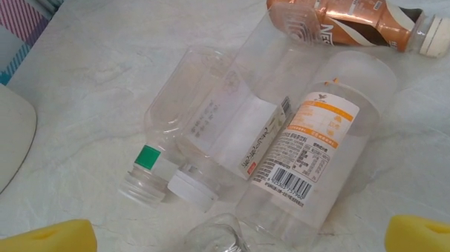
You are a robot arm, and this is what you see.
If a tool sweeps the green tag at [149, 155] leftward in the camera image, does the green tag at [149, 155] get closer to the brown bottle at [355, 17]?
no

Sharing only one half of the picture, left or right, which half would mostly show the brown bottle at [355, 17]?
right

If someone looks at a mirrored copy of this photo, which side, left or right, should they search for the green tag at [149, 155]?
right

